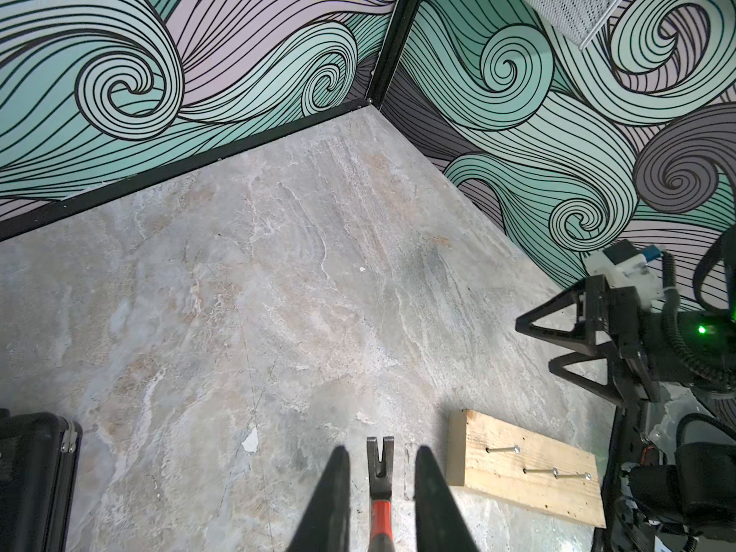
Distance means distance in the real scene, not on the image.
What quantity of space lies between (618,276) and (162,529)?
48.8 centimetres

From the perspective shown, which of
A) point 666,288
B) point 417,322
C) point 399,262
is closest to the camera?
point 666,288

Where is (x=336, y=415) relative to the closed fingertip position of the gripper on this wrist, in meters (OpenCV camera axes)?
(-0.040, 0.097, 0.258)

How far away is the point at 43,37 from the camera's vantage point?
289mm

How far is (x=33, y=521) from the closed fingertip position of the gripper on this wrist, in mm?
271

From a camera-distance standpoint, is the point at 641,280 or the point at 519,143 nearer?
the point at 641,280

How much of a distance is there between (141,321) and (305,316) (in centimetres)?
16.9

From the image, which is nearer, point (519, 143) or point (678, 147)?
point (678, 147)

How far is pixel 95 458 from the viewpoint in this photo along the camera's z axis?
0.892 feet

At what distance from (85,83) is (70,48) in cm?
3.2

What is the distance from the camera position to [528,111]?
1.822ft

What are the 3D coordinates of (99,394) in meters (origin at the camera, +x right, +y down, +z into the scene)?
(-0.246, 0.102, 0.294)

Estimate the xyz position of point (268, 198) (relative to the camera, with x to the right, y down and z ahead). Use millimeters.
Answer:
(-144, -105, 462)

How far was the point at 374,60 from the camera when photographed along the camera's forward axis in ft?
2.19

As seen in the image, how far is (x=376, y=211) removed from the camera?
52.3cm

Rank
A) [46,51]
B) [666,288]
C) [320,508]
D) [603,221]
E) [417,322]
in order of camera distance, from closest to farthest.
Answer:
[320,508] < [666,288] < [46,51] < [417,322] < [603,221]

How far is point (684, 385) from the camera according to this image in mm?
250

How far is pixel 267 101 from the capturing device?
52.6cm

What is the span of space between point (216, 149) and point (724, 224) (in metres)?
0.81

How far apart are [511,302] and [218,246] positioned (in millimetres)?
473

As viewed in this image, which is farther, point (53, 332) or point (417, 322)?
point (417, 322)

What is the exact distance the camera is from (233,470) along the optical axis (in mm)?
298

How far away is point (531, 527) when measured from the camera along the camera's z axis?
37.3 centimetres

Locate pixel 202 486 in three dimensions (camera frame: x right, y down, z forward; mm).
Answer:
(-150, 180, 285)

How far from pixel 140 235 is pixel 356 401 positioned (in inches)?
12.31

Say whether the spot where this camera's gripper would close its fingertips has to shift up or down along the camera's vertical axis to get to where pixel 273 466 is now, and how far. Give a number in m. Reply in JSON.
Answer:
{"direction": "down", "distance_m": 0.126}

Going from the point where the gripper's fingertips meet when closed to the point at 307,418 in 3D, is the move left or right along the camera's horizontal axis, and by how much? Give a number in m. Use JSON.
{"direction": "left", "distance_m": 0.071}
